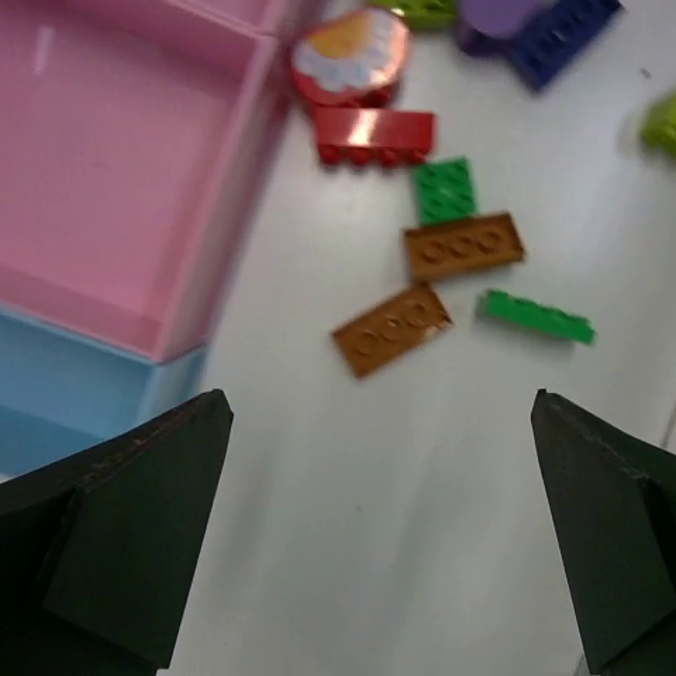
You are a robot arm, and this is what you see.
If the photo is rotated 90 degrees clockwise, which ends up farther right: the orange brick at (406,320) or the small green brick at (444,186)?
the small green brick
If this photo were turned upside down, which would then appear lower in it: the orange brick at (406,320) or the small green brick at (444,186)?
the small green brick
